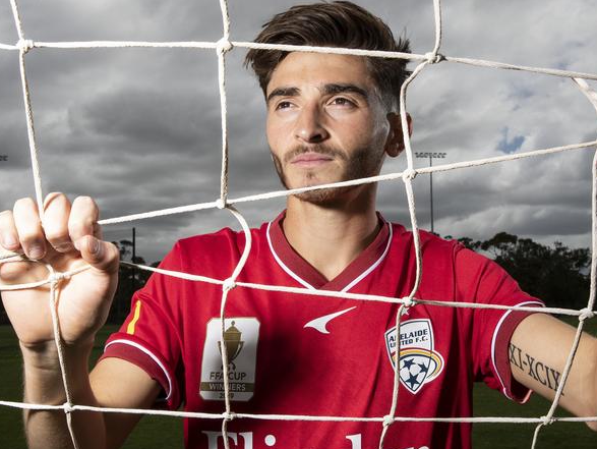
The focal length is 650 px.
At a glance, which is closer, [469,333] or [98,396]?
[98,396]

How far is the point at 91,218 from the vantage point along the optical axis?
0.96 metres

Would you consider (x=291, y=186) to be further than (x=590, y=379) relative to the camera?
Yes

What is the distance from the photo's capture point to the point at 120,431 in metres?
1.31

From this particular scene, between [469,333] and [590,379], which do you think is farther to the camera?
[469,333]

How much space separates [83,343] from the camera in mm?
1037

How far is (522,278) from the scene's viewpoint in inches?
1350

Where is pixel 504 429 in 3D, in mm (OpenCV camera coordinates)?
(1388, 1374, 4359)

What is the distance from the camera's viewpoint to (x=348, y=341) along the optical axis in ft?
4.84

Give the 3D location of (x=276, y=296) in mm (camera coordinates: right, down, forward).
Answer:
(-53, 170, 1537)

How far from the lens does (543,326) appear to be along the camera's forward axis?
4.55 feet

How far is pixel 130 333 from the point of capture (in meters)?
1.46

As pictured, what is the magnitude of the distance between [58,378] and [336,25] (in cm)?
125

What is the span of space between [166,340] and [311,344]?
0.33 m

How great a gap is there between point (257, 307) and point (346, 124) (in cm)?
48

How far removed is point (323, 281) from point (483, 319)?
1.28 ft

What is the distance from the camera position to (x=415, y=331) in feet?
4.99

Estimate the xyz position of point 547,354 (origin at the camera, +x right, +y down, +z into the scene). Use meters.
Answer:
(0.51, 0.27, 1.33)

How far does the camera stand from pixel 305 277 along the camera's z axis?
160 cm

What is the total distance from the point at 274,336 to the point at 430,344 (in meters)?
0.36

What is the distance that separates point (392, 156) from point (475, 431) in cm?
301

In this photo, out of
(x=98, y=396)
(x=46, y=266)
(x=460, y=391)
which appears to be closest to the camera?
(x=46, y=266)

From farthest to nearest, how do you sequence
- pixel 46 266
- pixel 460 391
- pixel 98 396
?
pixel 460 391 → pixel 98 396 → pixel 46 266
